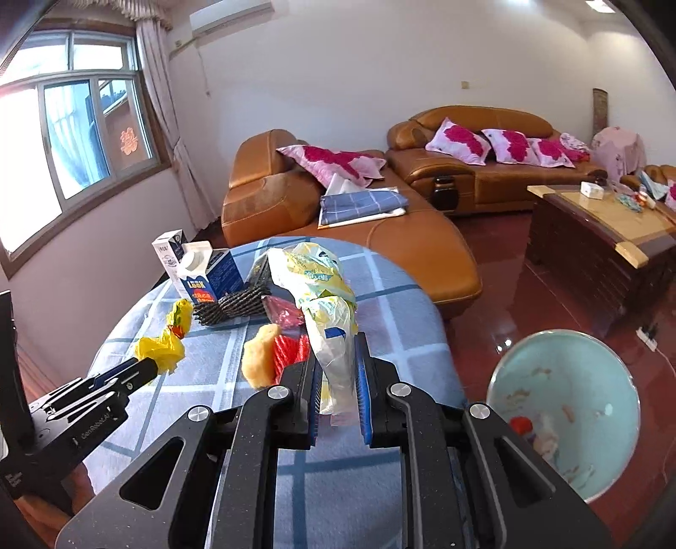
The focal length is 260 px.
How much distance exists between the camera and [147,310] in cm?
42.4

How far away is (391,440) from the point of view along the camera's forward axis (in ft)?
0.22

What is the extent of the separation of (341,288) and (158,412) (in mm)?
298

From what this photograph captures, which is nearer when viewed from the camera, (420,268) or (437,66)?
(420,268)

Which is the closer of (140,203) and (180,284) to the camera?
(180,284)

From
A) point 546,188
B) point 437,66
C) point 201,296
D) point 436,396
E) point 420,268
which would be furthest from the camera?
point 437,66

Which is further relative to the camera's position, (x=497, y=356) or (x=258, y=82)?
(x=258, y=82)

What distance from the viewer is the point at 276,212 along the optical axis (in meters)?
1.13

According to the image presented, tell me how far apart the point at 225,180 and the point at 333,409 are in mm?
2767

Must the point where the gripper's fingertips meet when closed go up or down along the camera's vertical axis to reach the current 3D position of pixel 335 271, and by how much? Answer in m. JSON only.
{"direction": "up", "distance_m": 0.040}

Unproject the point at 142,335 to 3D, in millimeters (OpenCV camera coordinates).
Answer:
(-347, 105, 370)

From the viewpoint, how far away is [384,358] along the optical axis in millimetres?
257

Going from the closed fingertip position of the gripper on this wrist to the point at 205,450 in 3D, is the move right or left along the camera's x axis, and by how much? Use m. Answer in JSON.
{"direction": "left", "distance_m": 0.037}

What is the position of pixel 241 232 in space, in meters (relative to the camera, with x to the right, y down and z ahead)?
(-0.432, -0.207, 1.141)

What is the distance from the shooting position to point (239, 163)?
51.94 inches

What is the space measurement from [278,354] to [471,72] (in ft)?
10.12

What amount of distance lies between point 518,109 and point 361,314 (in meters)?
3.29

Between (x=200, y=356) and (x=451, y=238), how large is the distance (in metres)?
0.85

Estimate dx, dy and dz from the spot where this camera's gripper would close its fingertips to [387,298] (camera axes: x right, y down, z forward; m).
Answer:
(0.067, -0.009, 0.202)

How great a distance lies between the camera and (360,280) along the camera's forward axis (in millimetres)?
376

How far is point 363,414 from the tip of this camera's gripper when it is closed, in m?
0.06

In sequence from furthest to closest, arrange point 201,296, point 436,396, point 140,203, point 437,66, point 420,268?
point 437,66 > point 140,203 > point 420,268 > point 201,296 > point 436,396

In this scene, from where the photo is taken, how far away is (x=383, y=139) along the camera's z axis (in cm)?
227.0

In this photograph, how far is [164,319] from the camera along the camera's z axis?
0.40m

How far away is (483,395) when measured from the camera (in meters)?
0.74

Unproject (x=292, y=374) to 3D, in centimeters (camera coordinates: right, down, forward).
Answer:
(-1.6, 3.6, 9.1)

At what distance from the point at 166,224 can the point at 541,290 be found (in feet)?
8.87
